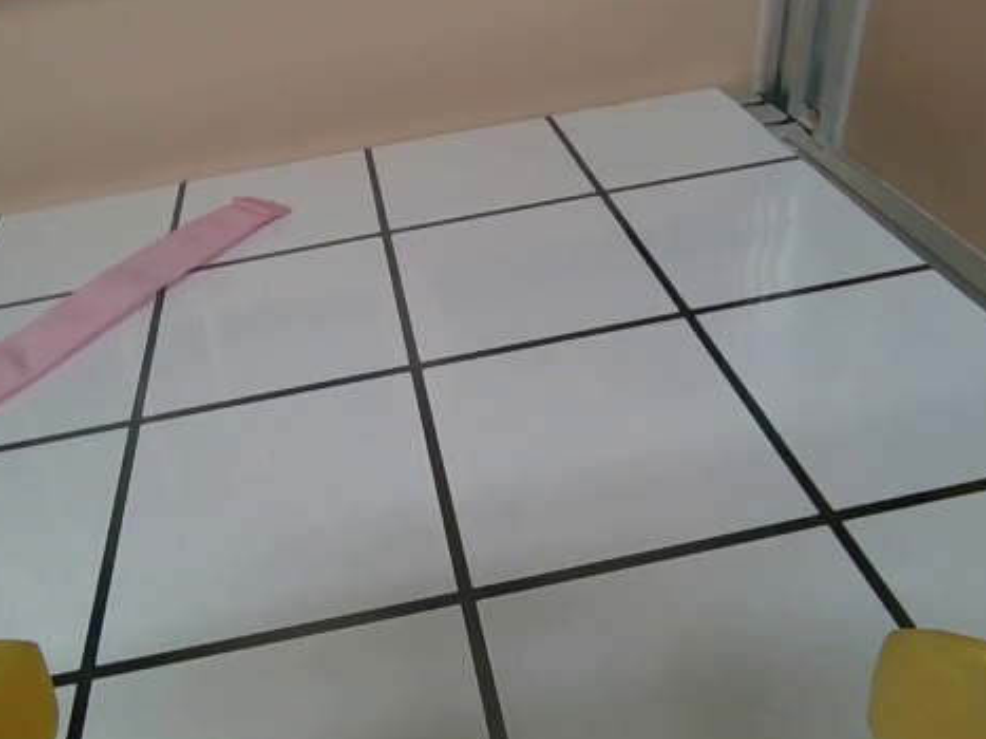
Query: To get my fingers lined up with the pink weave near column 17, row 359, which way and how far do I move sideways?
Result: 16.7 cm to the left
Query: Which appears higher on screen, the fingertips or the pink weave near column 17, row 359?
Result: the pink weave near column 17, row 359
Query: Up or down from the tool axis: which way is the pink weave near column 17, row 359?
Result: down
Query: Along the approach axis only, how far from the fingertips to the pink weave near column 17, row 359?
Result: 22.1 cm
